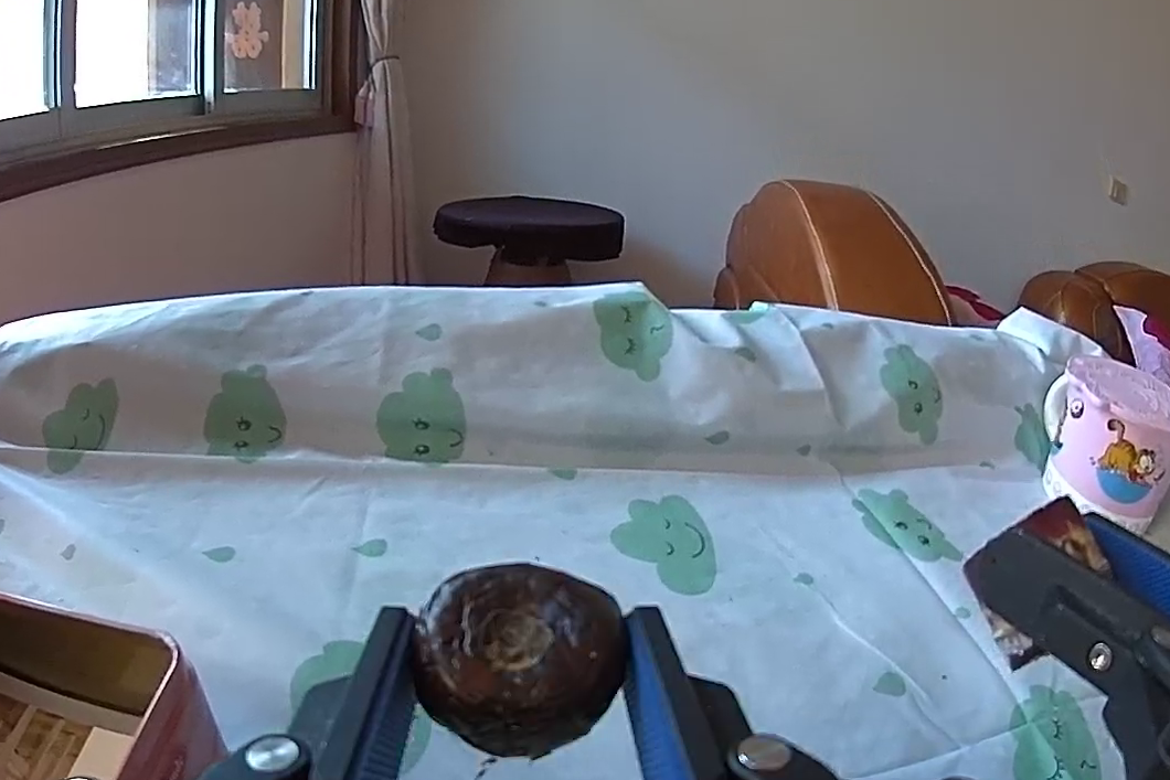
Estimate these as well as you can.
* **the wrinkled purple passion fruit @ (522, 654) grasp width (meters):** 0.035
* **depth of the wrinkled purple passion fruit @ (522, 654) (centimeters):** 10.5
